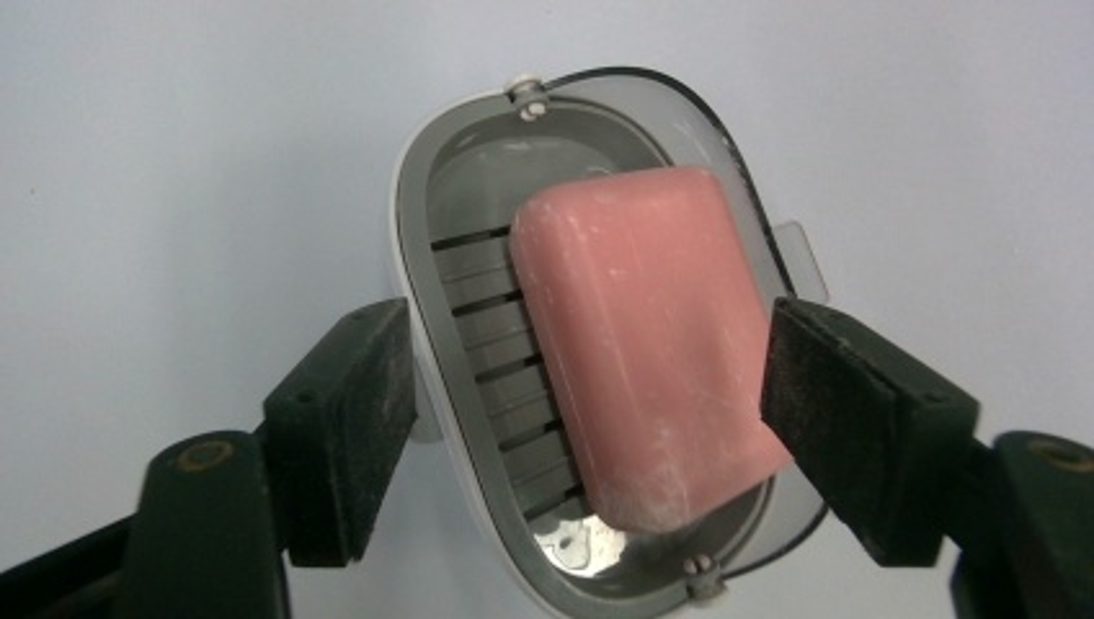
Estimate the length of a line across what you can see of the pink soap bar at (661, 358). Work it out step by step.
Physical span ~ 7.3 cm
Opposite edges: (605, 179), (709, 508)
Apparent span = sqrt((709 - 605)**2 + (508 - 179)**2) = 345 px
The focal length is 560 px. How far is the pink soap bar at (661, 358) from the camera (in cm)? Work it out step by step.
Distance = focal length * physical span / apparent span = 560 * 7.3 / 345 = 11.8 cm
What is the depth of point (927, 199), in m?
0.19
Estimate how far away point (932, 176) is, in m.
0.19
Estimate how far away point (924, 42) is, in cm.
19.8
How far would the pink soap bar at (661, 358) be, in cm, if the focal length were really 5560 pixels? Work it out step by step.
Distance = focal length * physical span / apparent span = 5560 * 7.3 / 345 = 117.6 cm
